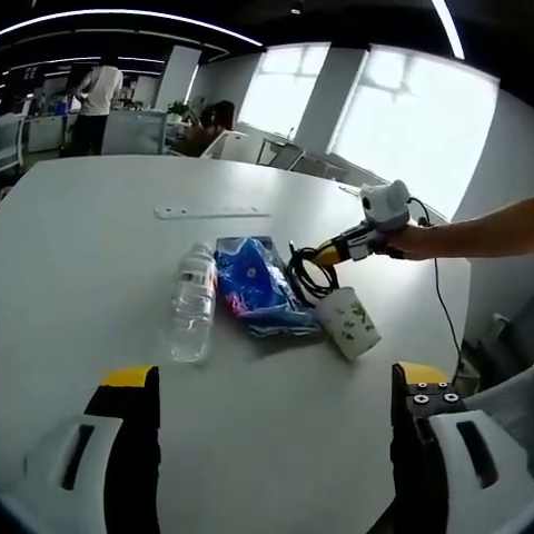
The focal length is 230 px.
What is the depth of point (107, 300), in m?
0.232
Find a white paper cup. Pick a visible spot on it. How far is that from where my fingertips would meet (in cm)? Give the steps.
Where the fingertips would meet: at (271, 355), depth ≈ 12.4 cm
White paper cup: at (342, 314), depth ≈ 28.7 cm
Ahead = object depth - fingertip depth = 28.7 - 12.4 = 16.3 cm
Right of the fingertips ≈ 8.7 cm
Down from the fingertips ≈ 1.2 cm
Total distance = sqrt(ahead^2 + right^2 + down^2) = sqrt(16.3^2 + 8.7^2 + 1.2^2) = 18.5 cm
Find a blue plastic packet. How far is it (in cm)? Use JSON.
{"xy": [253, 284], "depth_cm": 30.7}
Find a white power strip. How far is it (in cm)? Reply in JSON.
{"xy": [164, 211], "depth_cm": 45.5}
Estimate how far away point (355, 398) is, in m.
0.238
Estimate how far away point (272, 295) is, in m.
0.285
